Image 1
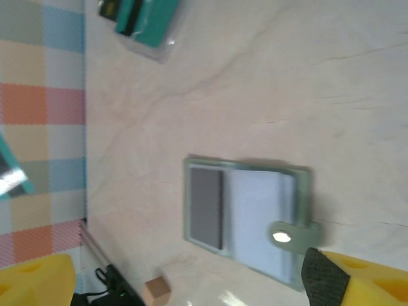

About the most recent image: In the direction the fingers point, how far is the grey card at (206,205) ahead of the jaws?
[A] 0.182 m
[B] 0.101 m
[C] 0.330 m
A

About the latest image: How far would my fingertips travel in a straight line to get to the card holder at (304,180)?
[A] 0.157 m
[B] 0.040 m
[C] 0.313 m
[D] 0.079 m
A

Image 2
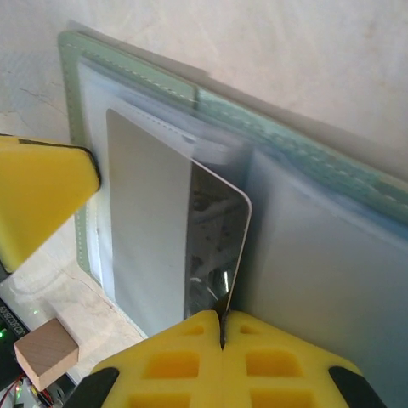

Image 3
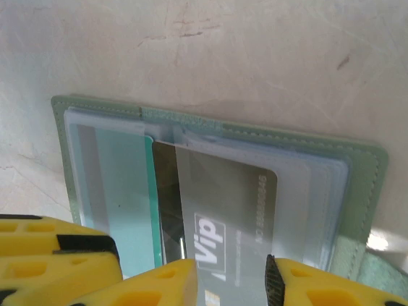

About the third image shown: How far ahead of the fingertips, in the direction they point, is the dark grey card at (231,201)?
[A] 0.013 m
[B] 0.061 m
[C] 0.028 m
C

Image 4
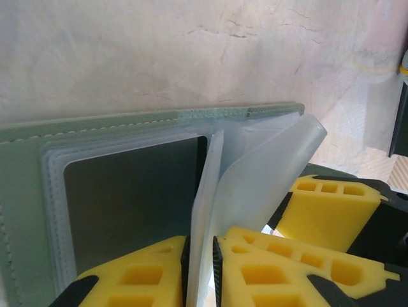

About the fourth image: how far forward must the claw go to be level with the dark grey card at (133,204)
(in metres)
0.009 m

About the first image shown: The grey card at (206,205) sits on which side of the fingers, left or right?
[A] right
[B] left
A

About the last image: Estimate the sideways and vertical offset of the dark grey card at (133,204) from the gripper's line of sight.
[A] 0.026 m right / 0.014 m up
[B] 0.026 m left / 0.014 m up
B

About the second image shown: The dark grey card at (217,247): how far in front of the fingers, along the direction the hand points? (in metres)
0.009 m

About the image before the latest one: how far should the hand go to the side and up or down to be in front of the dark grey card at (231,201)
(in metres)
0.000 m left / 0.009 m up

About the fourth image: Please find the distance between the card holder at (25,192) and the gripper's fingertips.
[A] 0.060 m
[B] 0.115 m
A

